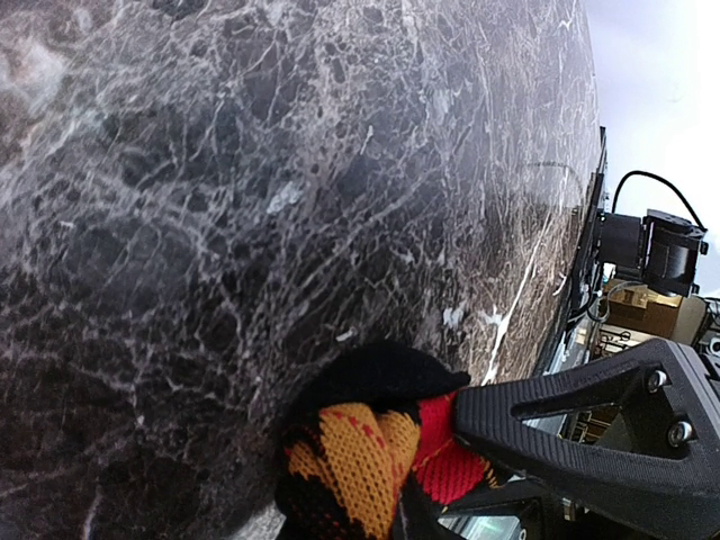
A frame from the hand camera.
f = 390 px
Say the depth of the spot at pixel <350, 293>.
98 millimetres
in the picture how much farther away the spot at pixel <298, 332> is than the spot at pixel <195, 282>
22 millimetres
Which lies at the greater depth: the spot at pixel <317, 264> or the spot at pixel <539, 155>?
the spot at pixel <539, 155>
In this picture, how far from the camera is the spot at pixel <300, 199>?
80 millimetres
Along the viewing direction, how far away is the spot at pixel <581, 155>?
320 millimetres
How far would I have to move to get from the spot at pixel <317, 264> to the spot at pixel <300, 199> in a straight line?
16 millimetres
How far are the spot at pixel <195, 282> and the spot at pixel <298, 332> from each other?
29 millimetres
